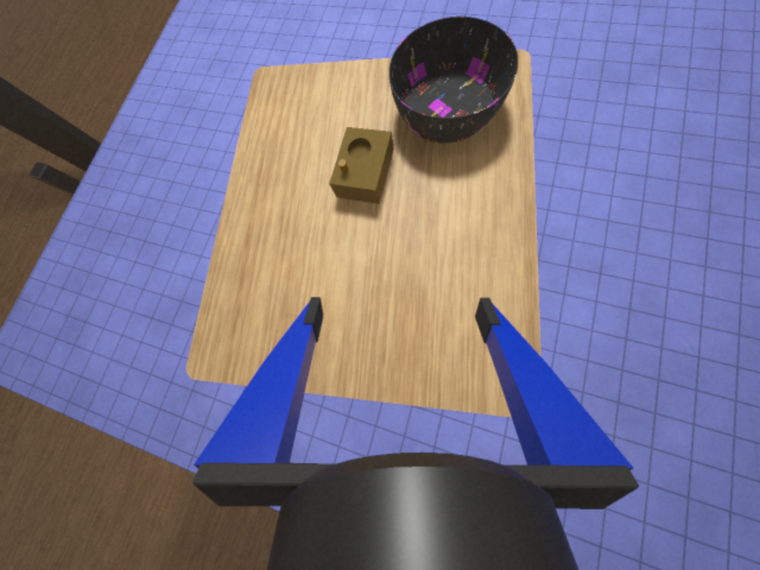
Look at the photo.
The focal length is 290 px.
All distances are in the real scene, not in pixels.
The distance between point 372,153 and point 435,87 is 5.7 inches.
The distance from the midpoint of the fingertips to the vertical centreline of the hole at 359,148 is 8.9 inches.
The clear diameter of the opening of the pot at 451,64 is 5.6 inches.
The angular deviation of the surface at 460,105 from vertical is 90°.
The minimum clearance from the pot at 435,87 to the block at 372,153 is 0.9 inches.
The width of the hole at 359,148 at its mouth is 1.1 inches.
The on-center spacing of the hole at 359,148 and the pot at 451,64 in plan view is 5.3 inches.
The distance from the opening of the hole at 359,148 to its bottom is 0.4 inches.
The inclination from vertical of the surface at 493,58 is 15°.
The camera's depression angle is 74°.
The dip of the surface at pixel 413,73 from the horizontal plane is 67°.
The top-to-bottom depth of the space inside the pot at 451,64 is 2.1 inches.
